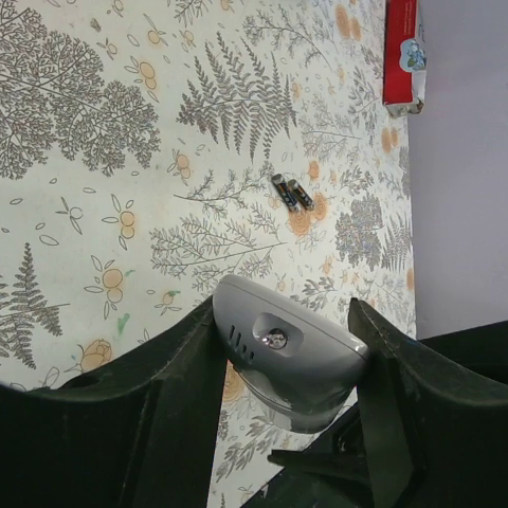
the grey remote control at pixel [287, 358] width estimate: 4cm
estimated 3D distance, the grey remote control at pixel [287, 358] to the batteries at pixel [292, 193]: 30cm
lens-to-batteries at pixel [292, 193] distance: 39cm
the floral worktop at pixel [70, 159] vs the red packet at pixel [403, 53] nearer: The floral worktop
